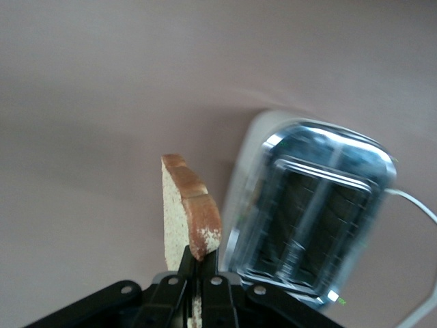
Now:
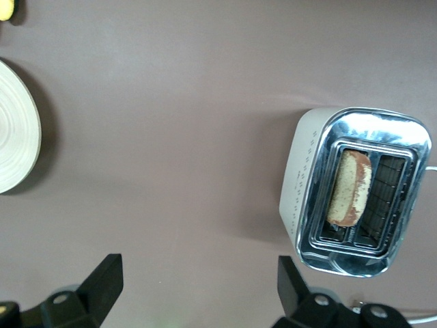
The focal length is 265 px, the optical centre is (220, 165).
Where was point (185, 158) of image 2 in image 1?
[119, 149]
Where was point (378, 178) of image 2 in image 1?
[327, 208]
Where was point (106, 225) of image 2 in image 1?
[23, 215]
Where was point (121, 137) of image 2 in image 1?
[42, 115]
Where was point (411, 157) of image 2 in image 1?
[366, 190]
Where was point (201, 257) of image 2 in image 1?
[132, 260]
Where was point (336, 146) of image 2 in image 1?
[278, 166]
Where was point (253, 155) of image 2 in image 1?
[199, 155]
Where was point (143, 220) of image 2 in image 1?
[67, 214]
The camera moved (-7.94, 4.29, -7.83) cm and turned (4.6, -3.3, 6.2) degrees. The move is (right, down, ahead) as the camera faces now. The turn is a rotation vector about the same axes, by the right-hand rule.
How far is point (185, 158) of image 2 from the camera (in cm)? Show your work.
Same point in image 1: (119, 149)
Lens distortion: small
With the camera's turn undone = (119, 149) rotated by (-4.6, 3.3, -6.2) degrees = (136, 180)
Shift in x = 136 − 185 = -49 px
Pixels from centre = 136 − 220 = -84 px
Depth = (focal length × move right − pixels from centre × move ahead) ÷ shift = (265 × (-7.94) − (-84) × (-7.83)) ÷ (-49) = (-2104.1 − 657.72) ÷ (-49) = -2761.82 ÷ (-49) = 56.4 cm
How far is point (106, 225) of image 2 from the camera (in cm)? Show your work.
Same point in image 1: (23, 215)
Lens distortion: small
With the camera's turn undone = (23, 215) rotated by (-4.6, 3.3, -6.2) degrees = (49, 255)
Shift in x = 49 − 106 = -57 px
Pixels from centre = 49 − 220 = -171 px
Depth = (focal length × move right − pixels from centre × move ahead) ÷ shift = (265 × (-7.94) − (-171) × (-7.83)) ÷ (-57) = (-2104.1 − 1338.93) ÷ (-57) = -3443.03 ÷ (-57) = 60.4 cm
